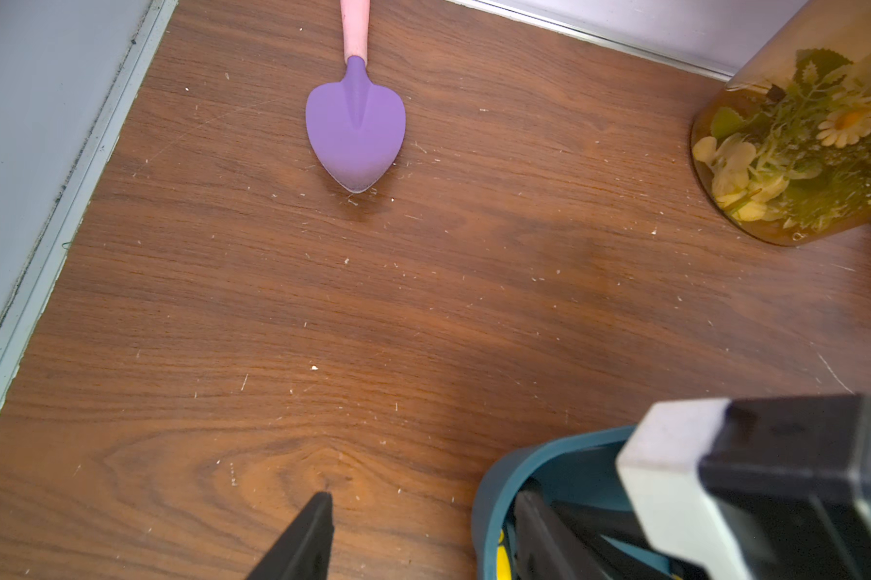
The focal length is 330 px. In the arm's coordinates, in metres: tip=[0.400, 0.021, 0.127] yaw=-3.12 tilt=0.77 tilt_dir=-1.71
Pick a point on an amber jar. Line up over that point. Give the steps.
Amber jar: pixel (790, 130)
Going straight down, the gripper lands at: (394, 457)
Error right in the image ~ 0.265 m
Error up in the image ~ 0.197 m
Image right, in the arm's axes = (cos(yaw), sin(yaw)) = (cos(-3.12), sin(-3.12)) = (-1.000, -0.022)
Image up, in the arm's axes = (-sin(yaw), cos(yaw)) = (0.022, -1.000)
Move = error right * image right + error up * image up = 0.265 * (-1.000, -0.022) + 0.197 * (0.022, -1.000) = (-0.261, -0.203) m
Goal = tip + move = (0.400, 0.021) + (-0.261, -0.203) = (0.139, -0.182) m
Length of the move = sqrt((-0.261)**2 + (-0.203)**2) = 0.331 m
Lined up already (within 0.02 m)? 0.331 >= 0.02, so no
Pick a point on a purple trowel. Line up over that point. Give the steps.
Purple trowel: pixel (353, 110)
Going straight down, the gripper lands at: (394, 457)
Error right in the image ~ -0.035 m
Error up in the image ~ 0.229 m
Image right, in the arm's axes = (cos(yaw), sin(yaw)) = (cos(-3.12), sin(-3.12)) = (-1.000, -0.022)
Image up, in the arm's axes = (-sin(yaw), cos(yaw)) = (0.022, -1.000)
Move = error right * image right + error up * image up = -0.035 * (-1.000, -0.022) + 0.229 * (0.022, -1.000) = (0.040, -0.228) m
Goal = tip + move = (0.400, 0.021) + (0.040, -0.228) = (0.440, -0.207) m
Length of the move = sqrt(0.040**2 + (-0.228)**2) = 0.231 m
Lined up already (within 0.02 m)? 0.231 >= 0.02, so no
